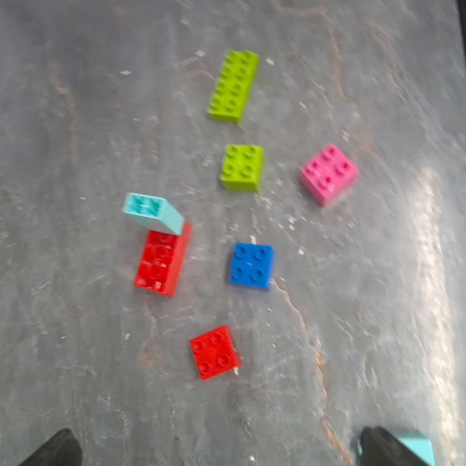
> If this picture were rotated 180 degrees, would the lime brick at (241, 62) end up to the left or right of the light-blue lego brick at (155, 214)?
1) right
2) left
2
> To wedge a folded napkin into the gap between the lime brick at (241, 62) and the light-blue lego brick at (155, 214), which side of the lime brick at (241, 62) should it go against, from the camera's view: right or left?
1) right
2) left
2
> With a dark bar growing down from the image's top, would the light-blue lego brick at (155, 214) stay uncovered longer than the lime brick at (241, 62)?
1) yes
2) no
1
